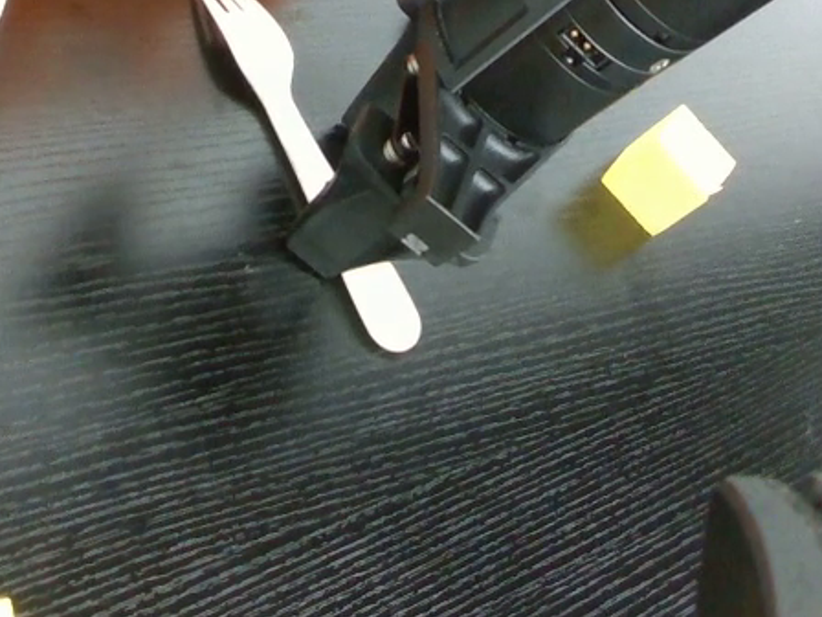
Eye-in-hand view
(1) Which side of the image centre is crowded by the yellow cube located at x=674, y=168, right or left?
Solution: right
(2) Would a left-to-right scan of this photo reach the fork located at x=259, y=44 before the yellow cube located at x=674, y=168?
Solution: yes
